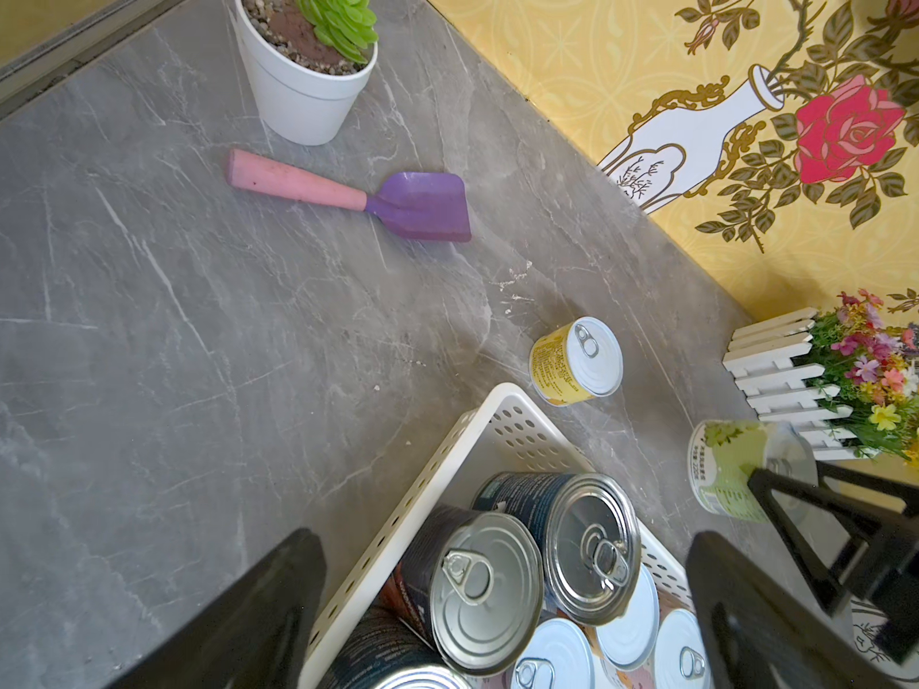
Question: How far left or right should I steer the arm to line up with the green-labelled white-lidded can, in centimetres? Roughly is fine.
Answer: right: 18 centimeters

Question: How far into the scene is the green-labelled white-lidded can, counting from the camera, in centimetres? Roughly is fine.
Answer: approx. 30 centimeters

